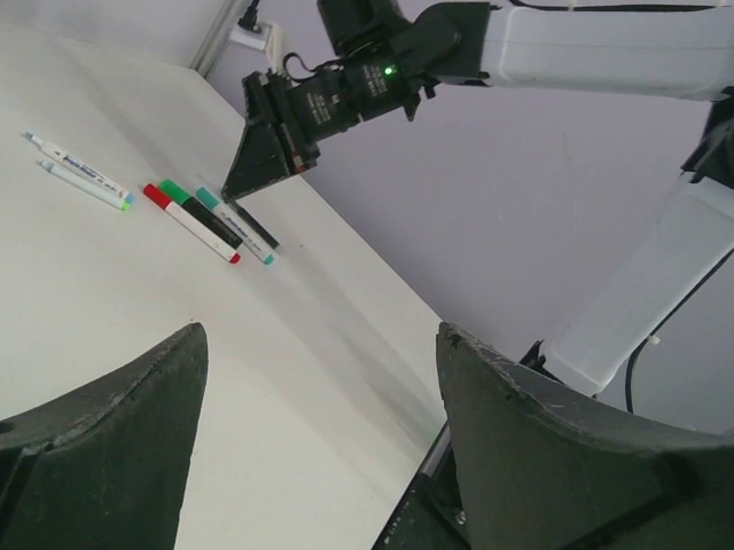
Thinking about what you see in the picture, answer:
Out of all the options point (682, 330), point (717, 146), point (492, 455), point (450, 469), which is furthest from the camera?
point (682, 330)

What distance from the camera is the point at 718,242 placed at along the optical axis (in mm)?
376

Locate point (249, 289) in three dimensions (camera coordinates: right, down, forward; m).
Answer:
(-0.121, 0.015, 0.496)

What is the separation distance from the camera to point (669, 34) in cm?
36.5

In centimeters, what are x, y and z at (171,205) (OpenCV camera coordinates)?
(-20.4, -7.2, 49.6)

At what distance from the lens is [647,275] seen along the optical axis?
402mm

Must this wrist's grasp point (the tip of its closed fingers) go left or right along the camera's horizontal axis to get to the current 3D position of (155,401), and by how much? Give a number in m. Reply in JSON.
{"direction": "left", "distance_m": 0.030}

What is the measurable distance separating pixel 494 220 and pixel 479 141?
12.2 centimetres

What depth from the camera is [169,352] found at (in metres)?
0.114

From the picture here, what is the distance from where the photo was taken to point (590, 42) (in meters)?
0.384

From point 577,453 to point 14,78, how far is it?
62.9cm

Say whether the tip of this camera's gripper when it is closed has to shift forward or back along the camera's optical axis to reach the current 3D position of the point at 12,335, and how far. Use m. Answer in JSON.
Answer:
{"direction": "forward", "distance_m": 0.146}

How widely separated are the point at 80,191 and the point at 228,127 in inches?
14.66

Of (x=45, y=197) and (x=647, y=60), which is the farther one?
(x=45, y=197)

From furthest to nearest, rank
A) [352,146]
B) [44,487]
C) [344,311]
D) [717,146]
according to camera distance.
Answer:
[352,146] → [344,311] → [717,146] → [44,487]

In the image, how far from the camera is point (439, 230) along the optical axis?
804 mm

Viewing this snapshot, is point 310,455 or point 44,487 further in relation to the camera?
point 310,455

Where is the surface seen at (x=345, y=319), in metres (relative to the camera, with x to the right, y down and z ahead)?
(-0.027, 0.052, 0.581)

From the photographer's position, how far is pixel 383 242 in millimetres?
840

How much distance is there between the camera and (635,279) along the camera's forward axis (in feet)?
1.330

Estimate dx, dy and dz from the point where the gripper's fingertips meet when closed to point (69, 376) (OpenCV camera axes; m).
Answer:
(-0.178, 0.047, 0.152)

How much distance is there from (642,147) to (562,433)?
0.727 meters

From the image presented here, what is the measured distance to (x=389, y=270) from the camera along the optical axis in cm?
77.4

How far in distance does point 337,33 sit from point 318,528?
0.413 metres

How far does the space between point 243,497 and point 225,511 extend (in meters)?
0.018

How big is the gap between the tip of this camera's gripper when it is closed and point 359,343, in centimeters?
42.0

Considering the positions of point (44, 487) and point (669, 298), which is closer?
point (44, 487)
